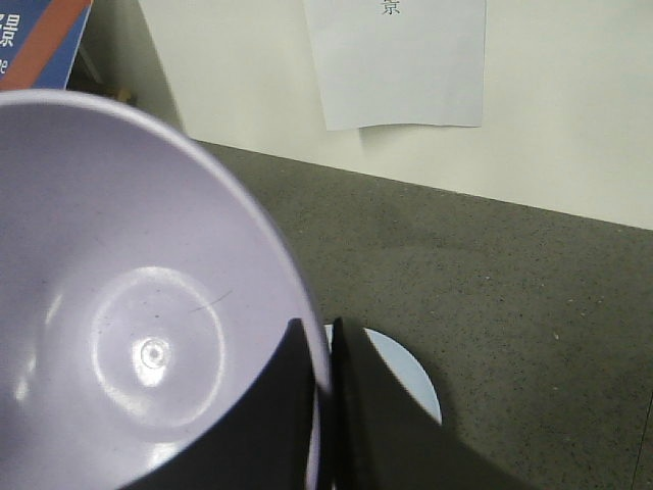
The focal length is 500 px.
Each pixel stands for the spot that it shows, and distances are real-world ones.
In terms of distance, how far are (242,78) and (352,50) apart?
27.0 cm

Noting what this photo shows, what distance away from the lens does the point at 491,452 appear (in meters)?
0.453

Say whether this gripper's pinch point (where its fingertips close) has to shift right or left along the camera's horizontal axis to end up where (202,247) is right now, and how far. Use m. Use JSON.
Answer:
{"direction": "left", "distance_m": 0.037}

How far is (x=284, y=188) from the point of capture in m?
0.835

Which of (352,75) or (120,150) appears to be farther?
(352,75)

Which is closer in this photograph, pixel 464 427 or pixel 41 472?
pixel 41 472

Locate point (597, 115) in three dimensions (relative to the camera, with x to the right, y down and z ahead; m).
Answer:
(0.300, -0.123, 0.556)

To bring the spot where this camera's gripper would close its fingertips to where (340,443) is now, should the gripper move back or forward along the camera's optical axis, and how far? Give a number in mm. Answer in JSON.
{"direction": "back", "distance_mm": 30}

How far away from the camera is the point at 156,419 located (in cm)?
16.1

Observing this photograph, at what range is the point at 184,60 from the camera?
0.890 metres

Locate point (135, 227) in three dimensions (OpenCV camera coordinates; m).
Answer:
(-0.059, 0.000, 0.156)

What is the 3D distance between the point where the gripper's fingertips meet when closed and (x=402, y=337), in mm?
461

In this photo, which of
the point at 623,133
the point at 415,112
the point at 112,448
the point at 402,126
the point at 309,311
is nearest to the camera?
the point at 309,311

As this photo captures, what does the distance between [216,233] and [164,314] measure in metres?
0.037

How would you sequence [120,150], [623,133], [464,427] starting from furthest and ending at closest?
[623,133] → [464,427] → [120,150]

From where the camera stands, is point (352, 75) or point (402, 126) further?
point (402, 126)

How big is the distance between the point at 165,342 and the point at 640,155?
1.885 feet

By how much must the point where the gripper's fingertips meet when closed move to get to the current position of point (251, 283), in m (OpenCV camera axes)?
(-0.022, -0.013, 0.029)

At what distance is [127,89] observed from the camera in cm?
100.5

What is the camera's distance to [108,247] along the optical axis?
161 millimetres

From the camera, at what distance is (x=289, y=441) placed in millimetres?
68

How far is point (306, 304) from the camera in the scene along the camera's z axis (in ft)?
0.352

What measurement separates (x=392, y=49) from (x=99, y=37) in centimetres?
65.9

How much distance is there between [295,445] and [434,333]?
51.4cm

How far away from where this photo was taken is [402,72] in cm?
63.3

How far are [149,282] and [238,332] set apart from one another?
3.5 centimetres

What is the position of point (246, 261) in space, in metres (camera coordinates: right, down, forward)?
(-0.023, 0.010, 0.148)
